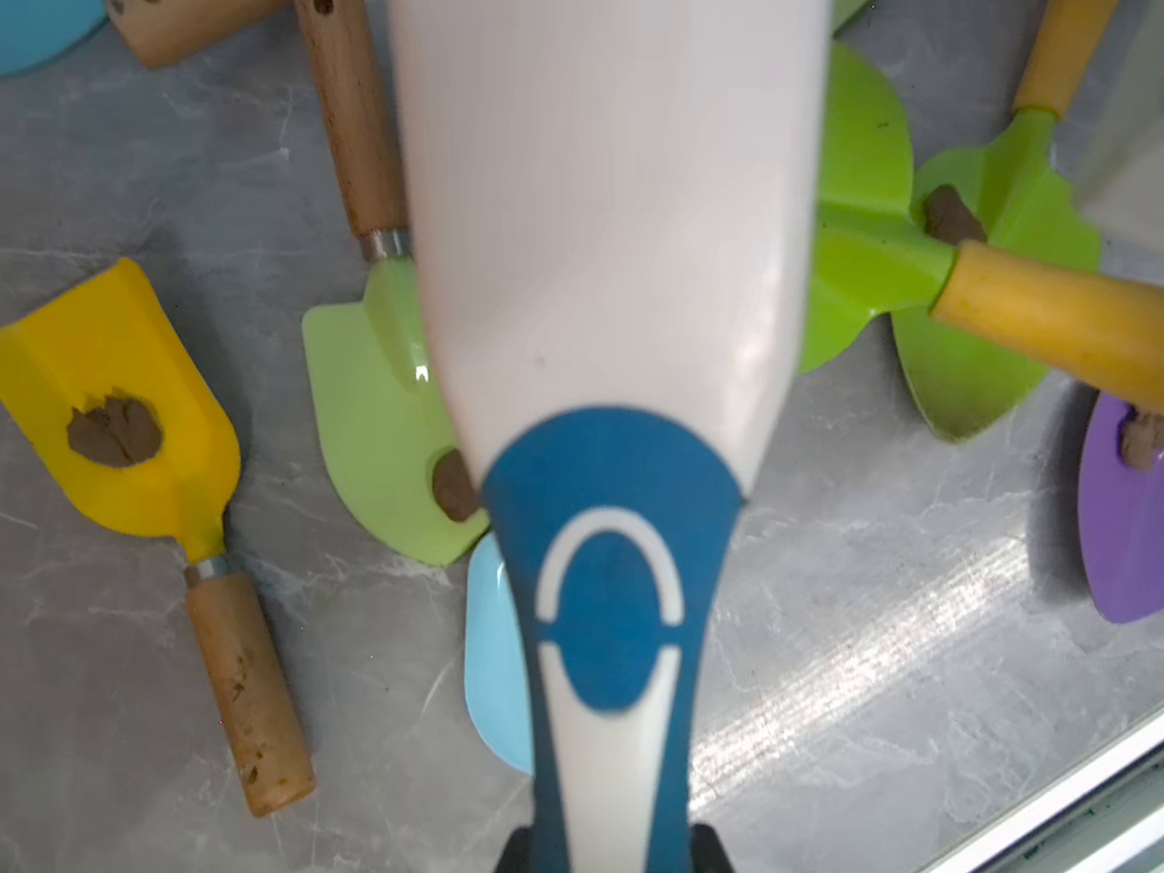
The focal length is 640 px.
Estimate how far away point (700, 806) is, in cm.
24.5
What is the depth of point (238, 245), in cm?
24.5
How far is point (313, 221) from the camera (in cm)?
24.3
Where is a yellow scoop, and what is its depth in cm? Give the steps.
Location: (93, 348)
Opposite edges: (51, 303), (304, 739)
Apparent size = sqrt((304 - 51)^2 + (739 - 303)^2) = 504 px
True size: about 17.2 cm
Depth = focal length * true size / apparent size = 640 * 17.2 / 504 = 21.8 cm
